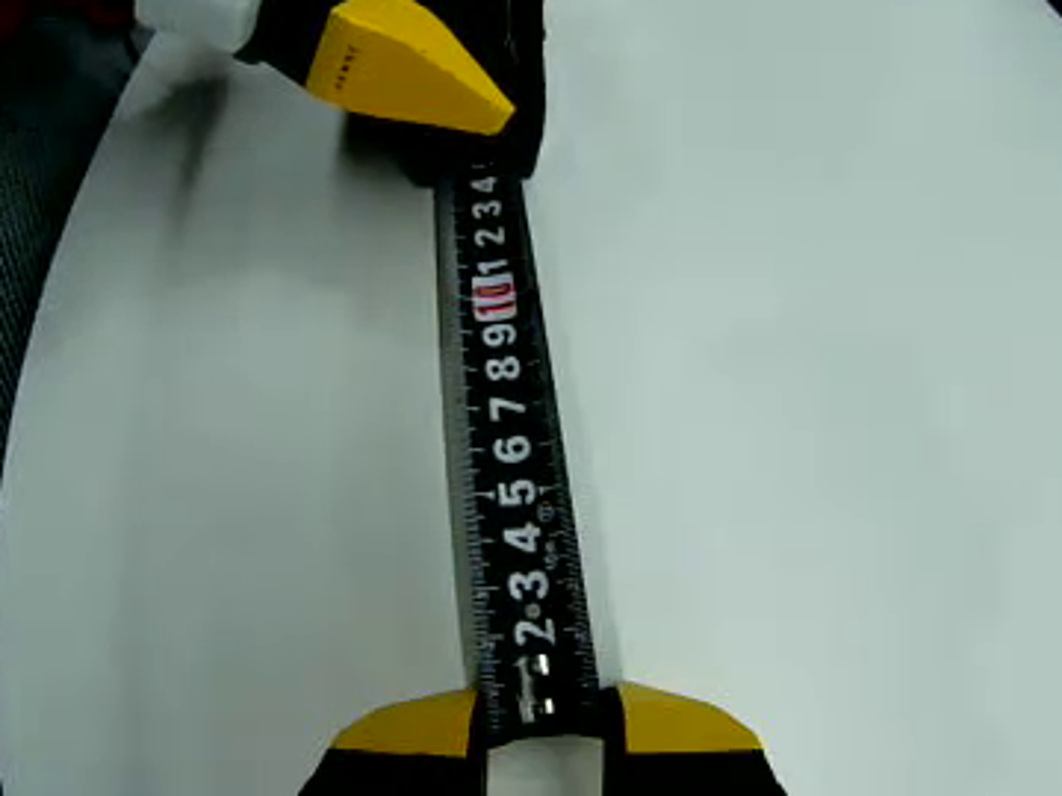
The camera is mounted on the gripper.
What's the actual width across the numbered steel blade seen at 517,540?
2.3 cm
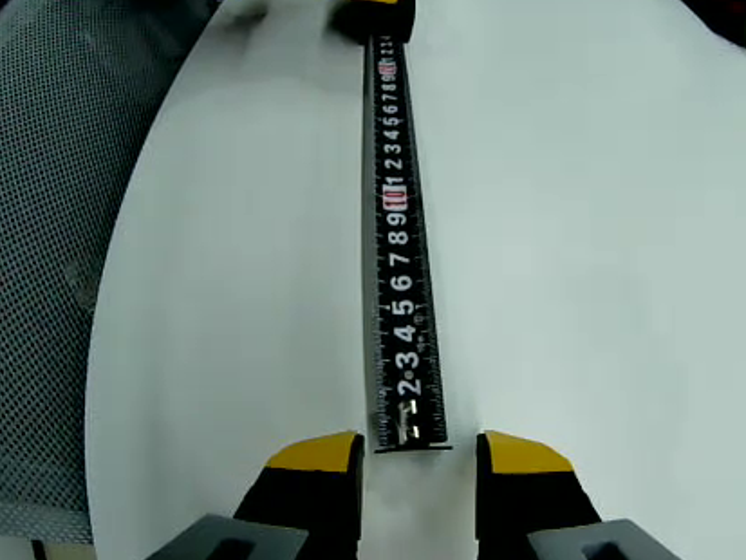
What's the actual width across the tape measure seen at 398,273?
2.4 cm
